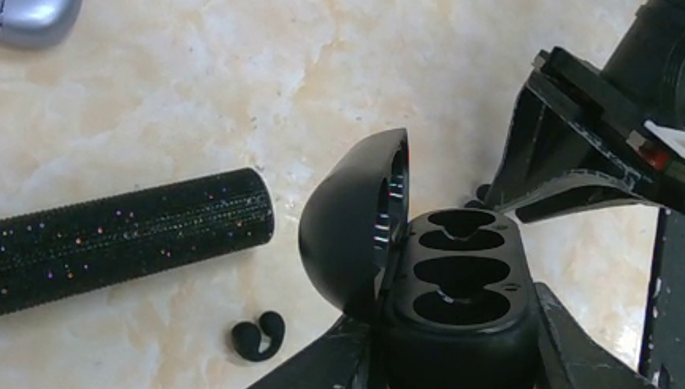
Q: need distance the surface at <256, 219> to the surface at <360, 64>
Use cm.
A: 13.3 centimeters
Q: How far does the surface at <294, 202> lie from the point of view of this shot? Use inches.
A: 15.0 inches
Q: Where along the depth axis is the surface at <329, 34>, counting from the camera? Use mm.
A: 418 millimeters
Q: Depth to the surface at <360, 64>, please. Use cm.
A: 41.9 centimeters
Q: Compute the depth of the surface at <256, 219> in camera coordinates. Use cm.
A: 33.6 centimeters
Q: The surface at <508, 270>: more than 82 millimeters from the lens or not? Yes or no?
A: yes
